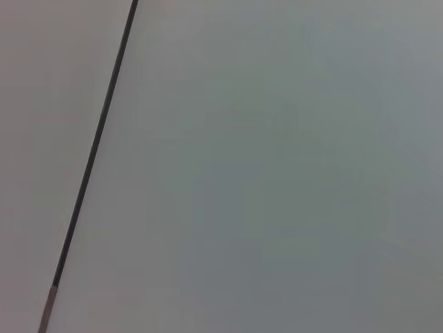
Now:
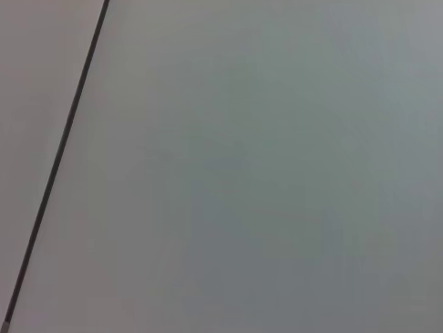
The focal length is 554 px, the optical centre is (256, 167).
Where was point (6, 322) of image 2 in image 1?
[54, 287]
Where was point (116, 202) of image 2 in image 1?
[163, 163]
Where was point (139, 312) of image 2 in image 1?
[189, 276]
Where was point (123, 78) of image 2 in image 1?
[168, 32]
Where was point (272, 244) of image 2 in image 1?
[325, 207]
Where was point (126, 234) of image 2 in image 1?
[174, 197]
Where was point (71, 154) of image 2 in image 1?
[116, 113]
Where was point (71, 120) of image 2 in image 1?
[116, 78]
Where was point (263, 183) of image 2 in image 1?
[316, 144]
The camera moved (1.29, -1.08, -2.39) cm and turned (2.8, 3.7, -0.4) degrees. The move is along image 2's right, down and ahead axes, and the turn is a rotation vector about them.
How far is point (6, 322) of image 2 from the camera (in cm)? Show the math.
Same point in image 1: (54, 287)
Lens distortion: small
With the camera's turn undone = (54, 287) rotated by (-2.8, -3.7, 0.4) degrees = (9, 318)
Parallax in y = 318 - 322 = -4 px, too small to triangulate
Depth ~ 40.0 cm
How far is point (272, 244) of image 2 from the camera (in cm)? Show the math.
Same point in image 1: (325, 207)
Lens distortion: small
With the camera's turn undone = (325, 207) rotated by (-2.8, -3.7, 0.4) degrees = (289, 234)
Parallax in x = 289 - 272 = 17 px
Pixels from centre = 289 - 256 = 33 px
Depth = (focal length * move right - pixels from centre * move ahead) / parallax = (554 * 1.29 - 33 * (-2.39)) / 17 = (714.66 - (-78.87)) / 17 = 793.53 / 17 = 46.7 cm
